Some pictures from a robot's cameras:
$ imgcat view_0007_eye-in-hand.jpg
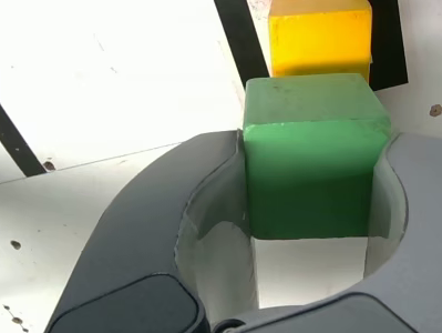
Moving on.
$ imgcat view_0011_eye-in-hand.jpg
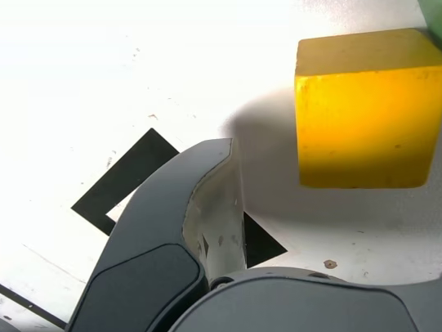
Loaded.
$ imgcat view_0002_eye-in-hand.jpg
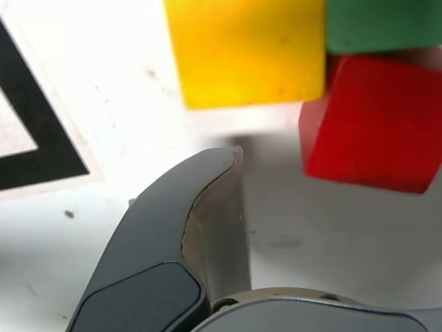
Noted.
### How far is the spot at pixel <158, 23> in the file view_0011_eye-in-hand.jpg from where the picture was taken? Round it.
Roughly 0.13 meters

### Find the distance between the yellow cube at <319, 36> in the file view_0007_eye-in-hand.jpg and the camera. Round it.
Roughly 0.17 meters

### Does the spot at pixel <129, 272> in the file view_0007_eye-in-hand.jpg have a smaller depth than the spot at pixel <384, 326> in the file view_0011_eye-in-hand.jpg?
No

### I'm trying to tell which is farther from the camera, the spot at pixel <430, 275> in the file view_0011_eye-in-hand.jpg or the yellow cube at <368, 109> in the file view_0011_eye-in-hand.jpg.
The spot at pixel <430, 275> in the file view_0011_eye-in-hand.jpg

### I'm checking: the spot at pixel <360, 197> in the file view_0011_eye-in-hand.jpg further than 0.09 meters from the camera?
Yes

